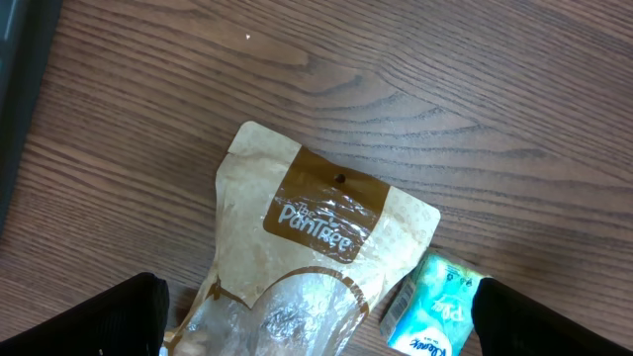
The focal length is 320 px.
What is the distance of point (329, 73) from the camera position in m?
0.227

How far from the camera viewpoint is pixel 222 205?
214 millimetres

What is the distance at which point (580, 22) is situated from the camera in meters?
0.225

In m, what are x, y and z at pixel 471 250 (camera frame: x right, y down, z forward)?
(0.118, 0.055, 0.245)

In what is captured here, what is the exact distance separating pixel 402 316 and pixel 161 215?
7.47 inches

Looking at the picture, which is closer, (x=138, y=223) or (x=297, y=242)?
(x=297, y=242)

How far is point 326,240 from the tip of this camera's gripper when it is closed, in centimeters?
12.5

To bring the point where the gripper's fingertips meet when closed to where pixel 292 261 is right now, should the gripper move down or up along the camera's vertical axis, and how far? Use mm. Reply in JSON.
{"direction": "down", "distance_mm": 22}

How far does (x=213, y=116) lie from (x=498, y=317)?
8.13 inches

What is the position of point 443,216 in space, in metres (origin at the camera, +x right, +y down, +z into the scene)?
(0.095, 0.028, 0.241)

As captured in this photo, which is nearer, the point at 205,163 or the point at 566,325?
the point at 566,325

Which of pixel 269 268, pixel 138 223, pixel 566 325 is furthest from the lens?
pixel 138 223

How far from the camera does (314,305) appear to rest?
22.3 cm

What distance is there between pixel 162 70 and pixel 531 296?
1.068 ft

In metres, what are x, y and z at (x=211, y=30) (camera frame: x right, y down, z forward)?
(-0.074, -0.103, 0.222)

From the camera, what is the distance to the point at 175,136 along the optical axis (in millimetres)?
230

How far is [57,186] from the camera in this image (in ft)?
0.766

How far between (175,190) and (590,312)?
337 millimetres

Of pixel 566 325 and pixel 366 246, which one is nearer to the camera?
pixel 566 325

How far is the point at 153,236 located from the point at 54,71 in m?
0.135

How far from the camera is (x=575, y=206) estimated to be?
0.792ft

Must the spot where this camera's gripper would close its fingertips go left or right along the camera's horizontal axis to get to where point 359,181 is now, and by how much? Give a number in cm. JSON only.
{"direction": "right", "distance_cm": 3.0}

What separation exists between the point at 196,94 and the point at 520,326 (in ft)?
0.733

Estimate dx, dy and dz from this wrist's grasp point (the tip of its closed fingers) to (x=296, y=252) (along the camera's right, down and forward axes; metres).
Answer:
(-0.013, 0.016, 0.122)

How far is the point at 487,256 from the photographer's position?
246mm

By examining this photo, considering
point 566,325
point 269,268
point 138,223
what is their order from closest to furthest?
point 566,325, point 269,268, point 138,223

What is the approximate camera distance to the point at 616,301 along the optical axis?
0.826 feet
